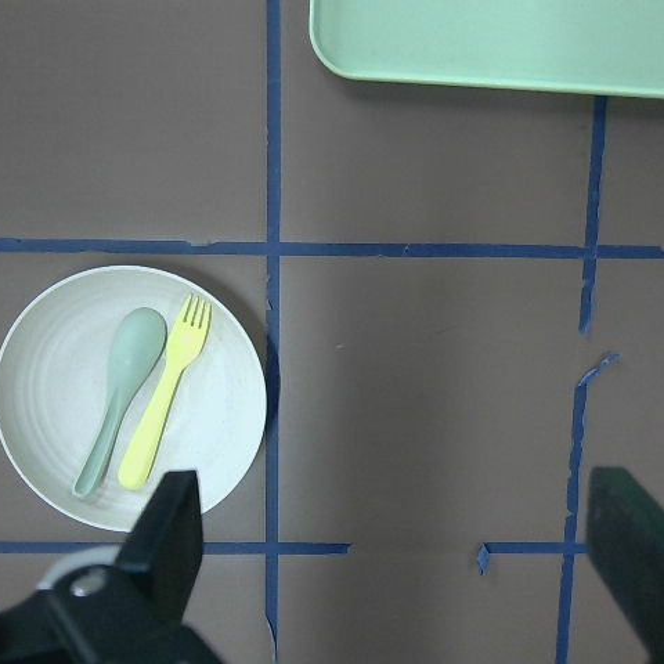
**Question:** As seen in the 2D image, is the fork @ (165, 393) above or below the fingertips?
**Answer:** Above.

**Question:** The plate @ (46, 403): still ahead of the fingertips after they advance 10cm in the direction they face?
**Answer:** Yes.

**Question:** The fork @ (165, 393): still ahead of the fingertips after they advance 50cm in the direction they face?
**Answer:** No.

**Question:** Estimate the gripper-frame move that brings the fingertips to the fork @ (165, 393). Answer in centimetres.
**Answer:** Left by 15.4cm, down by 7.5cm, forward by 31.2cm.

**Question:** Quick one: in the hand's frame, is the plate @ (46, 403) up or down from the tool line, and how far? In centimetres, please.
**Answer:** Down by 8.5cm.

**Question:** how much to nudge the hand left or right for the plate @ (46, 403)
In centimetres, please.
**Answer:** Left by 24.7cm.

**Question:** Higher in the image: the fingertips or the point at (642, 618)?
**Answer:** The fingertips.

